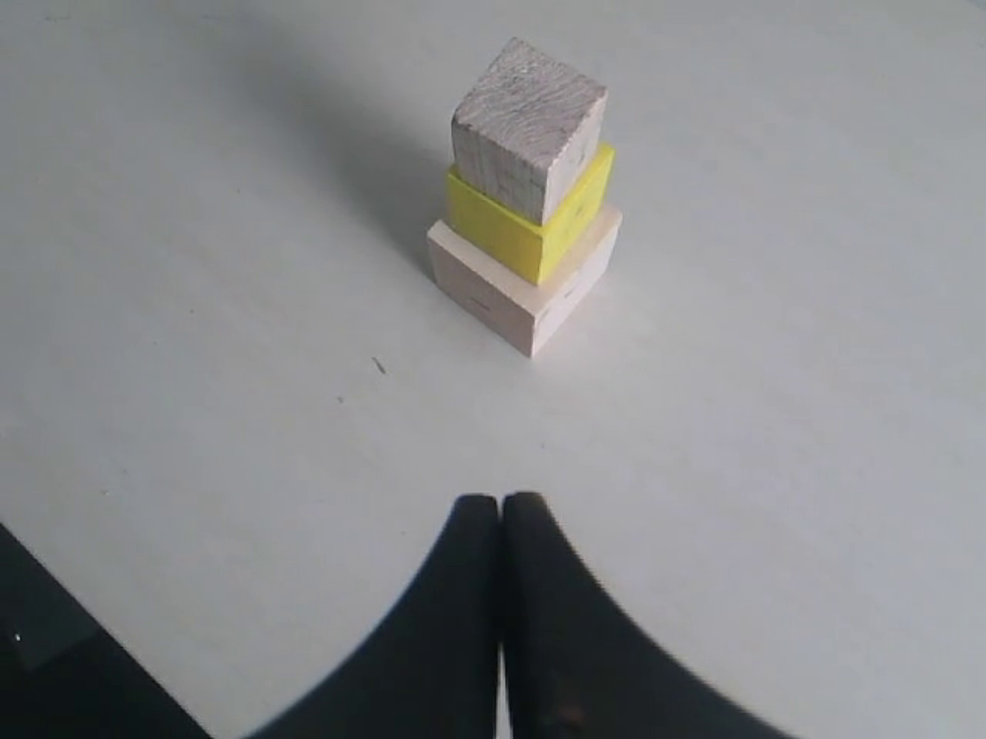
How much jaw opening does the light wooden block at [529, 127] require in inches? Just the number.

2.6

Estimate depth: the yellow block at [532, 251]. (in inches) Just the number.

15.0

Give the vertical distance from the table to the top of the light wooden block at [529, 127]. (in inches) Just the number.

7.6

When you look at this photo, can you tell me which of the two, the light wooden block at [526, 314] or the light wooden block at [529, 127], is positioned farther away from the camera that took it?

light wooden block at [526, 314]

